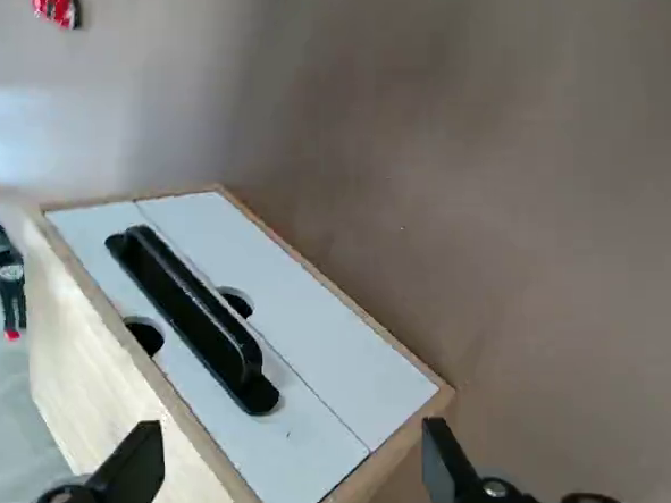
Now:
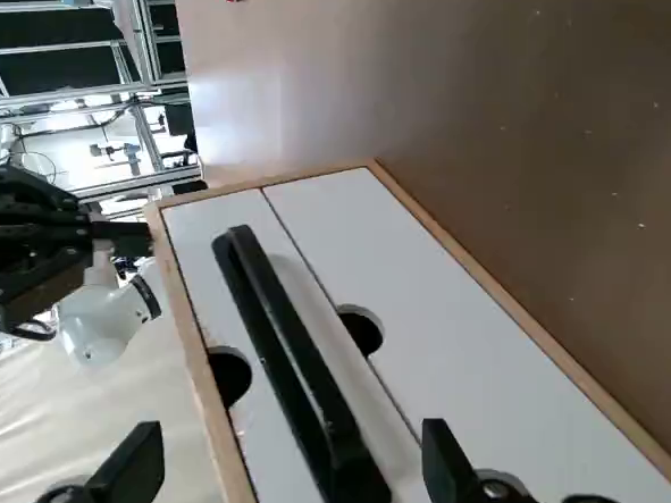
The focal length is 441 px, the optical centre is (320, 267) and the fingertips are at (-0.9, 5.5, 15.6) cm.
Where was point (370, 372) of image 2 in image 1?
[250, 328]
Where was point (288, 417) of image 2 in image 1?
[201, 356]
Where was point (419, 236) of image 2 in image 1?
[266, 242]
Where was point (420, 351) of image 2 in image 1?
[279, 314]
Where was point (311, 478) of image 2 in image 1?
[225, 391]
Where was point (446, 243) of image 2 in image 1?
[285, 247]
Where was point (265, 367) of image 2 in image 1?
[173, 326]
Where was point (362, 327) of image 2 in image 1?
[236, 303]
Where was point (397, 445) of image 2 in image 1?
[276, 368]
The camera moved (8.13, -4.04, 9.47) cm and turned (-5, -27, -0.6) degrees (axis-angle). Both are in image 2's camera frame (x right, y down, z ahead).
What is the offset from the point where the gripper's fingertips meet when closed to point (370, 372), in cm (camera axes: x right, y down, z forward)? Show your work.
Same point in image 1: (250, 328)
Lens distortion: small
Without the rotation = (250, 328) rotated by (5, 27, 0.6) degrees = (462, 290)
Disparity in x = 462 - 370 = 92 px
Pixels from centre = 462 - 320 = 142 px
Depth = (focal length · move right - pixels from centre · move ahead) / disparity = (441 · 8.13 - 142 · 9.47) / 92 = (3585.33 - 1344.74) / 92 = 2240.59 / 92 = 24.4 cm
Right of the camera = (x - centre x) · depth / focal length = (370 - 320) · 24.4 / 441 = 2.8 cm
Down from the camera = (y - centre y) · depth / focal length = (372 - 267) · 24.4 / 441 = 5.8 cm
Offset = (right, down, depth) - fingertips = (2.8, 5.8, 24.4) - (-0.9, 5.5, 15.6) = (3.7, 0.3, 8.8) cm
If I closed now, would that point be between the fingertips? no
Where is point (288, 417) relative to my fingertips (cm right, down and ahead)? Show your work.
Same point in image 1: (201, 356)
Lens distortion: small
Without the rotation = (201, 356) rotated by (5, 27, 0.6) degrees = (413, 315)
Disparity in x = 413 - 288 = 125 px
Pixels from centre = 413 - 320 = 93 px
Depth = (focal length · move right - pixels from centre · move ahead) / disparity = (441 · 8.13 - 93 · 9.47) / 125 = (3585.33 - 880.71) / 125 = 2704.62 / 125 = 21.6 cm
Right of the camera = (x - centre x) · depth / focal length = (288 - 320) · 21.6 / 441 = -1.6 cm
Down from the camera = (y - centre y) · depth / focal length = (417 - 267) · 21.6 / 441 = 7.3 cm
Offset = (right, down, depth) - fingertips = (-1.6, 7.3, 21.6) - (-0.9, 5.5, 15.6) = (-0.7, 1.8, 6.0) cm
If I closed now, would that point be between the fingertips? no
